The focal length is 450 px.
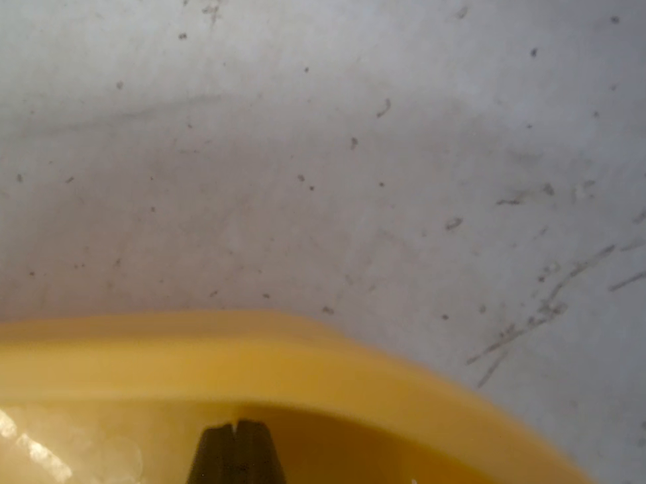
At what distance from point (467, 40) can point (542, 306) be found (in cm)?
6.1

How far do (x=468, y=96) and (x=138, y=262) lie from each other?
0.289 ft

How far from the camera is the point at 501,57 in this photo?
0.114 m

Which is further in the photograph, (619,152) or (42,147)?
(619,152)

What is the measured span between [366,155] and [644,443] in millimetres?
89

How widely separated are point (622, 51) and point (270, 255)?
93mm

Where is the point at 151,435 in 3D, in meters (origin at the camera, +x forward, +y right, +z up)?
(0.106, -0.042, -0.043)

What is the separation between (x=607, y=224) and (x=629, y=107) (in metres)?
0.026

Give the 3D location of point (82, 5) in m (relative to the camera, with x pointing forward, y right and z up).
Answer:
(0.098, -0.060, 0.055)

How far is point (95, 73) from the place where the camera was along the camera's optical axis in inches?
3.92

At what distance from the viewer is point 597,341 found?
0.400 feet

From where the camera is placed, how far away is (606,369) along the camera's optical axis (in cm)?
12.3

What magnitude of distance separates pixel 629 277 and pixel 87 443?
0.133 meters

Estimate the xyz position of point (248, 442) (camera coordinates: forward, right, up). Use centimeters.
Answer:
(8.9, -1.5, -3.6)

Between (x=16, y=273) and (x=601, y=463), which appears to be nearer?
(x=16, y=273)

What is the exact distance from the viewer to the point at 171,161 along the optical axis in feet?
0.341

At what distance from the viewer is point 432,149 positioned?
113mm

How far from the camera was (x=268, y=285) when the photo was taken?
0.110 meters

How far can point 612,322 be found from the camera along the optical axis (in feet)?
0.400

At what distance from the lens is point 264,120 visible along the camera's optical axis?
107 millimetres
